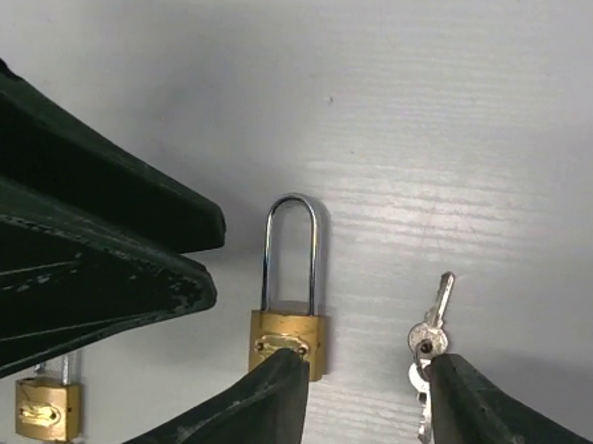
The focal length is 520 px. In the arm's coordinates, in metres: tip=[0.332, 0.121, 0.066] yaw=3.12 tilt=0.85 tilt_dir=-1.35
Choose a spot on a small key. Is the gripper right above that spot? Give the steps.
Small key: at (427, 339)
Spot straight below the gripper: (408, 337)
Gap right in the image ≈ 0.007 m
Gap up in the image ≈ 0.000 m
Image right, in the arm's axes = (cos(yaw), sin(yaw)) = (cos(3.12), sin(3.12)) = (-1.000, 0.022)
Image up, in the arm's axes = (-sin(yaw), cos(yaw)) = (-0.022, -1.000)
Move = gap right × image right + gap up × image up = 0.007 × (-1.000, 0.022) + 0.000 × (-0.022, -1.000) = (-0.007, 0.000) m
Target = tip + move = (0.332, 0.121) + (-0.007, 0.000) = (0.325, 0.121) m
Distance to move = √((-0.007)² + 0.000²) = 0.007 m
Lined up (within 0.02 m)? 0.007 < 0.02, so yes
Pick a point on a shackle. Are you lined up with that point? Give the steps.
Shackle: at (286, 200)
Spot straight below the gripper: (408, 337)
Gap right in the image ≈ -0.051 m
Gap up in the image ≈ 0.055 m
Image right, in the arm's axes = (cos(yaw), sin(yaw)) = (cos(3.12), sin(3.12)) = (-1.000, 0.022)
Image up, in the arm's axes = (-sin(yaw), cos(yaw)) = (-0.022, -1.000)
Move = gap right × image right + gap up × image up = -0.051 × (-1.000, 0.022) + 0.055 × (-0.022, -1.000) = (0.050, -0.056) m
Target = tip + move = (0.332, 0.121) + (0.050, -0.056) = (0.382, 0.065) m
Distance to move = √(0.050² + (-0.056)²) = 0.075 m
Lined up (within 0.02 m)? 0.075 ≥ 0.02, so no
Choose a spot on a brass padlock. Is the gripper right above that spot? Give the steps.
Brass padlock: at (47, 399)
Spot straight below the gripper: (408, 337)
Gap right in the image ≈ -0.167 m
Gap up in the image ≈ -0.034 m
Image right, in the arm's axes = (cos(yaw), sin(yaw)) = (cos(3.12), sin(3.12)) = (-1.000, 0.022)
Image up, in the arm's axes = (-sin(yaw), cos(yaw)) = (-0.022, -1.000)
Move = gap right × image right + gap up × image up = -0.167 × (-1.000, 0.022) + (-0.034) × (-0.022, -1.000) = (0.168, 0.030) m
Target = tip + move = (0.332, 0.121) + (0.168, 0.030) = (0.500, 0.151) m
Distance to move = √(0.168² + 0.030²) = 0.171 m
Lined up (within 0.02 m)? 0.171 ≥ 0.02, so no
